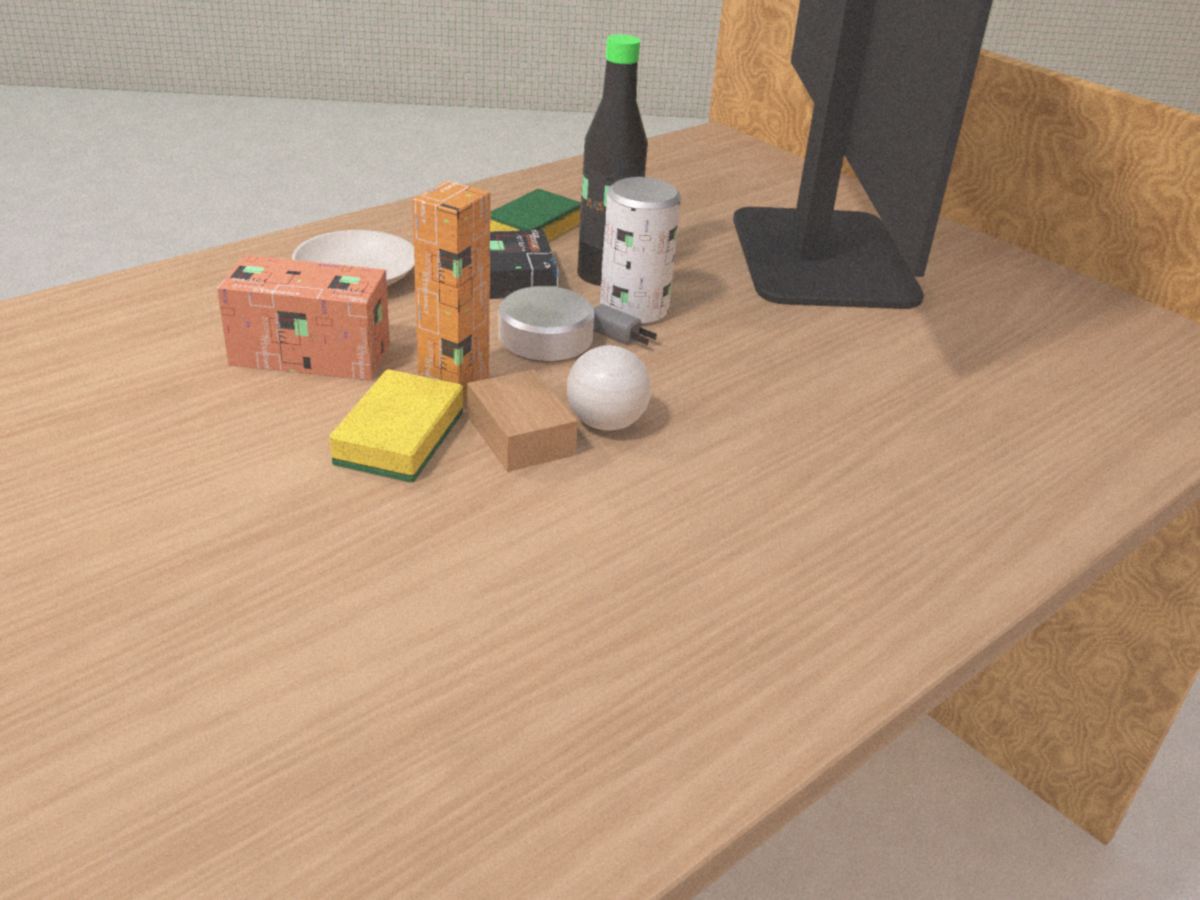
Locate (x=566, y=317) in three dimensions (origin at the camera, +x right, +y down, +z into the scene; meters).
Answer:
(-0.029, -0.116, 0.996)

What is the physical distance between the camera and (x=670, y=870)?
590 mm

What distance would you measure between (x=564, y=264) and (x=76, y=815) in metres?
0.721

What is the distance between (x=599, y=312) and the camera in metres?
1.036

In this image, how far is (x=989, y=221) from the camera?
1.282 meters

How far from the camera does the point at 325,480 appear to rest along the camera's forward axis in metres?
0.842

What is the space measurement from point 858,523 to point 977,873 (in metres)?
0.795

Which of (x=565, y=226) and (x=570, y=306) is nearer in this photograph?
(x=570, y=306)

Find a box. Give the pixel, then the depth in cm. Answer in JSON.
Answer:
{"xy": [520, 262], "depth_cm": 108.8}

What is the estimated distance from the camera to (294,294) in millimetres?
919

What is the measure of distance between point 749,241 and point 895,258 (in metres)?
0.154

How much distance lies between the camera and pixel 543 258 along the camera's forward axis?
109.8 centimetres

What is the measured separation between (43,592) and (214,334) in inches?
13.26

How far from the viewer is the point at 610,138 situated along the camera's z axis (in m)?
1.043

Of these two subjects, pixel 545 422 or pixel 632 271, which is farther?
pixel 632 271

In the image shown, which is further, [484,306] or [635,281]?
[635,281]

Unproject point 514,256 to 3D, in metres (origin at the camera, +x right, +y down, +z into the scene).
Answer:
(-0.082, -0.187, 1.098)

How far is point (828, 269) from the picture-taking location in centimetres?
116.6

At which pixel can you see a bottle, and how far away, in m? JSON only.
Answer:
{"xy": [610, 150], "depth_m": 1.046}
